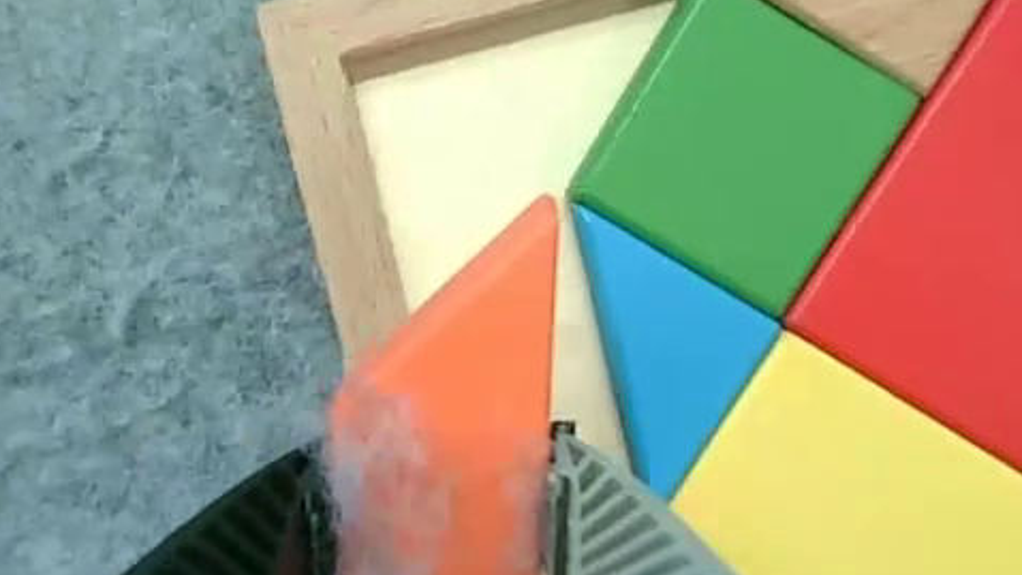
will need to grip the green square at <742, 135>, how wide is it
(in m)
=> ~0.035 m
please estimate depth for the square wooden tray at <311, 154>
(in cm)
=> ~13.6 cm
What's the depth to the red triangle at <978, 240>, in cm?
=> ~13.5 cm
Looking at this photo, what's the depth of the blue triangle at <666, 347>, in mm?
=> ~138 mm
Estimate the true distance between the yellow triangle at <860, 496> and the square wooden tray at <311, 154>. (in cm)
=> ~9.3 cm
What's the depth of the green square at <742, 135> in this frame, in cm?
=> ~13.3 cm
